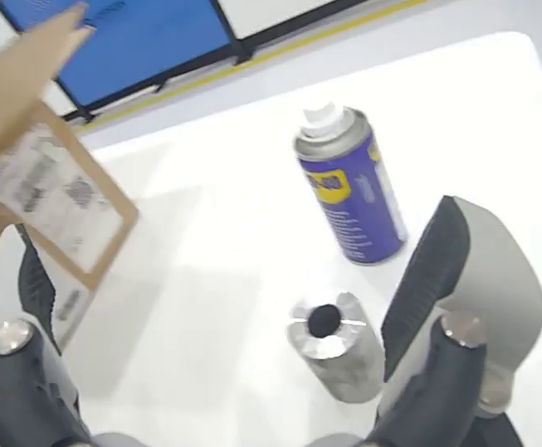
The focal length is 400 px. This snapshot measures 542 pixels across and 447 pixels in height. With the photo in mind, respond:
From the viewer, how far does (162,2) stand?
2.38 metres

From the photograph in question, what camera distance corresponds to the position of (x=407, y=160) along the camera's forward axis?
1.013 feet

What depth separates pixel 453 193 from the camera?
0.882ft

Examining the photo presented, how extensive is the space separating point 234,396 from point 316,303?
8.5 cm

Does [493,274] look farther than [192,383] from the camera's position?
No

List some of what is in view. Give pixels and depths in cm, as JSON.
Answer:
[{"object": "spray can", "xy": [350, 185], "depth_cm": 22.4}]

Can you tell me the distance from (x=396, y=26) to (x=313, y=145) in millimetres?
1894

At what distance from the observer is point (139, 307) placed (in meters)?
0.34

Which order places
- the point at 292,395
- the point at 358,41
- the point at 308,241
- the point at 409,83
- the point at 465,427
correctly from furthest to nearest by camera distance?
1. the point at 358,41
2. the point at 409,83
3. the point at 308,241
4. the point at 292,395
5. the point at 465,427

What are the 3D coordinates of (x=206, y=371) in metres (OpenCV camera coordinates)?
(-0.042, 0.097, 0.267)

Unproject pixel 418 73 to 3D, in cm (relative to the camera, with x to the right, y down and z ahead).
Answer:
(14.3, -14.1, 38.1)

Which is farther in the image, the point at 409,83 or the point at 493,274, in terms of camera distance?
the point at 409,83

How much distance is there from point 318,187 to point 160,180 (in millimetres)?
290

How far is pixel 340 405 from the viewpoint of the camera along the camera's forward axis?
21.6 cm

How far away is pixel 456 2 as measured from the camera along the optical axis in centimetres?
169.3

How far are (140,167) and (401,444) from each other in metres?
0.51

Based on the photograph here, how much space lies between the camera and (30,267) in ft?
0.32

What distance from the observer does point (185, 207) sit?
407mm
